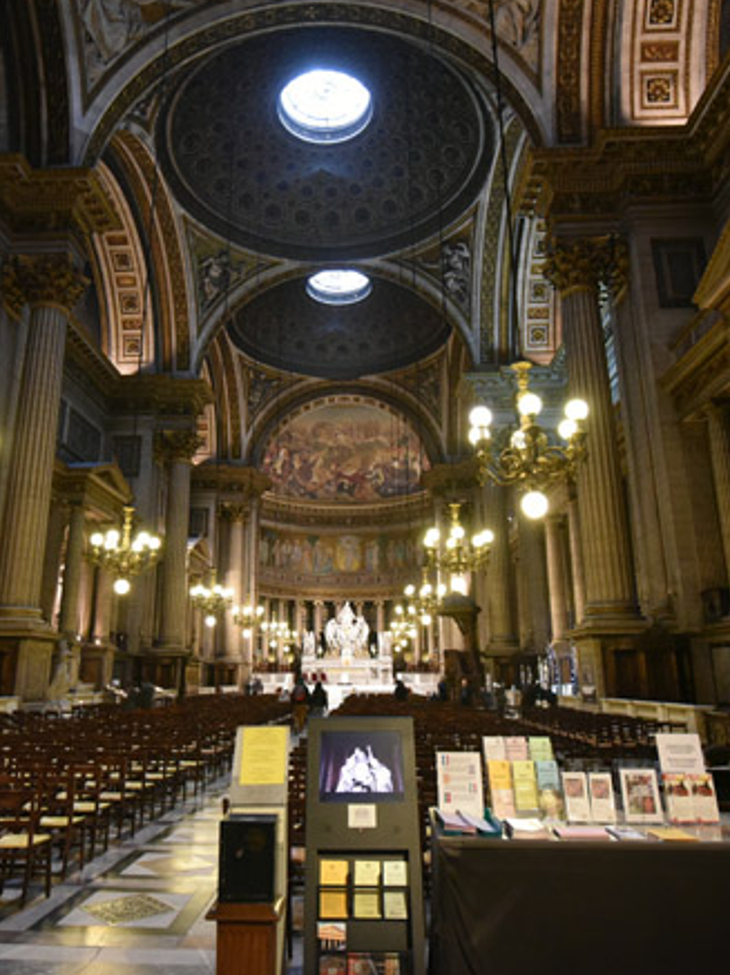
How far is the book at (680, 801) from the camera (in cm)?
275.1
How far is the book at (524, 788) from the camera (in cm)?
288.0
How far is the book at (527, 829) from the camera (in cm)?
267.2
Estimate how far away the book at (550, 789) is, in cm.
289.5
